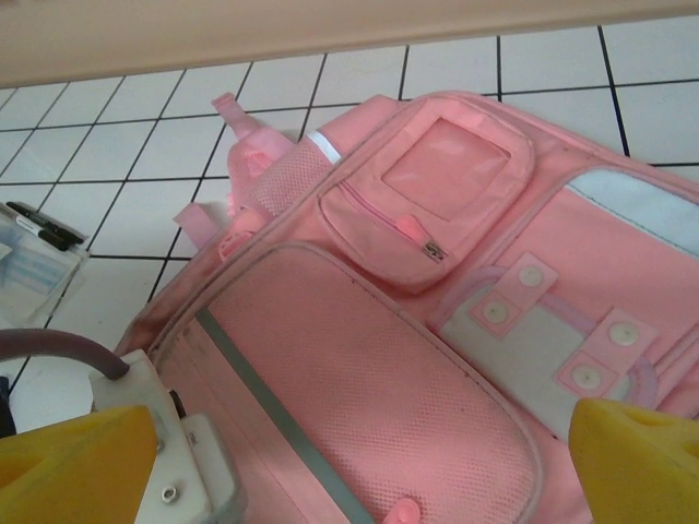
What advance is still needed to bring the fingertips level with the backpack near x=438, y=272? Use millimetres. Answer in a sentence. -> Looking down the gripper's axis, the fingertips are behind the backpack near x=438, y=272 by 184 millimeters.
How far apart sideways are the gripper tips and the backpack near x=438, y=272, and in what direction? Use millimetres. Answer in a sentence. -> The side offset from the fingertips to the backpack near x=438, y=272 works out to 56 millimeters right.
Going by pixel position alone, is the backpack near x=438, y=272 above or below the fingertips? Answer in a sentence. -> The backpack near x=438, y=272 appears above the fingertips in the image.
